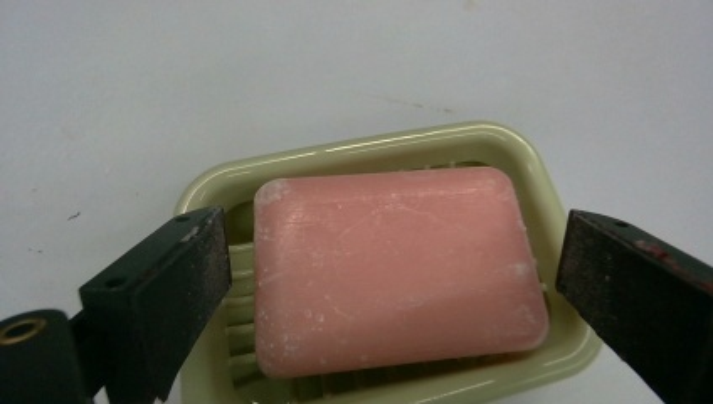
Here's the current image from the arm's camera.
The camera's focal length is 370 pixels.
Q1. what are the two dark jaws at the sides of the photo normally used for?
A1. gripping and picking things up

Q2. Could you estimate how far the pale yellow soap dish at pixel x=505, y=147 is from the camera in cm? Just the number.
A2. 12.5

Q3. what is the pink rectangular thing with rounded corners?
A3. it's a bar of soap.

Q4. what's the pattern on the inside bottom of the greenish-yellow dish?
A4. raised parallel ridges

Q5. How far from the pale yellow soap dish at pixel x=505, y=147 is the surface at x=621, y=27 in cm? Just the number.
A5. 13.6

